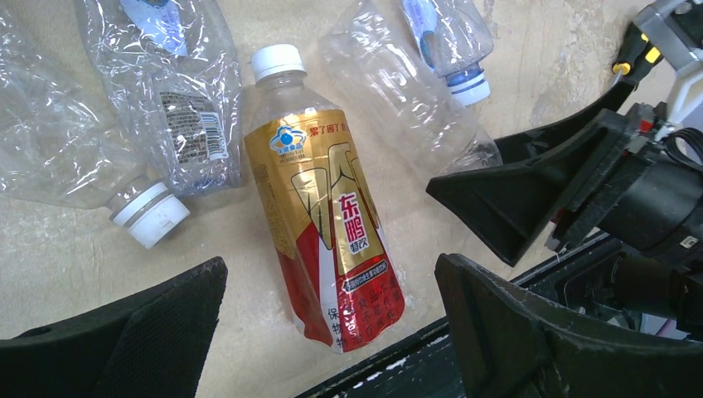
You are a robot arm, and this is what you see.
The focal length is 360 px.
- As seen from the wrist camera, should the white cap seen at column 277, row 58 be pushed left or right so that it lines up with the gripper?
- Right.
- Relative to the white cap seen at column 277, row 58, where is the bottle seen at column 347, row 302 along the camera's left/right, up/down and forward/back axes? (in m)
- 0.041 metres right / 0.140 metres down / 0.006 metres back.
